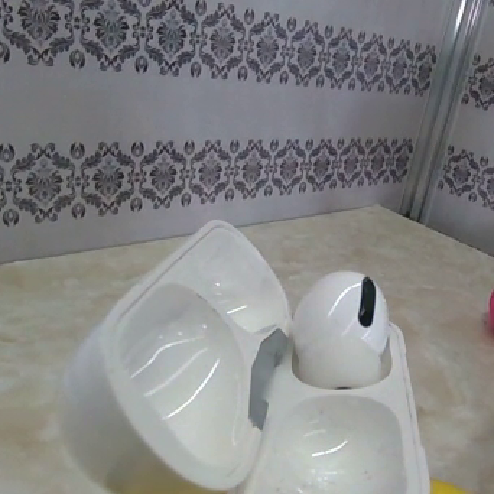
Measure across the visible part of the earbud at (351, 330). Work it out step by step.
Physical size: about 1.5 cm
Opposite edges: (292, 330), (387, 330)
Size in the image = 387 - 292 = 95 px
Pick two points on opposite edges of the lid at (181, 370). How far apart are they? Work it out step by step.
Physical size: about 2.3 cm
Opposite edges: (116, 305), (258, 447)
Size in the image = sqrt((258 - 116)^2 + (447 - 305)^2) = 201 px
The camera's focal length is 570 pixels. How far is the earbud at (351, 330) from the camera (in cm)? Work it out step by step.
Distance = focal length * physical size / size in the image = 570 * 1.5 / 95 = 9.0 cm
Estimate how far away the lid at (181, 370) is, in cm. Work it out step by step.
Distance = focal length * physical size / size in the image = 570 * 2.3 / 201 = 6.5 cm
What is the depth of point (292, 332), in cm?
8.8
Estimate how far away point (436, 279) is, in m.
0.661
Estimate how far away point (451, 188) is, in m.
0.893
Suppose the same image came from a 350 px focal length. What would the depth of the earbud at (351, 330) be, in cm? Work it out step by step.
Distance = focal length * physical size / size in the image = 350 * 1.5 / 95 = 5.5 cm
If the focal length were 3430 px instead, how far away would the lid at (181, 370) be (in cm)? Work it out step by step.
Distance = focal length * physical size / size in the image = 3430 * 2.3 / 201 = 39.2 cm
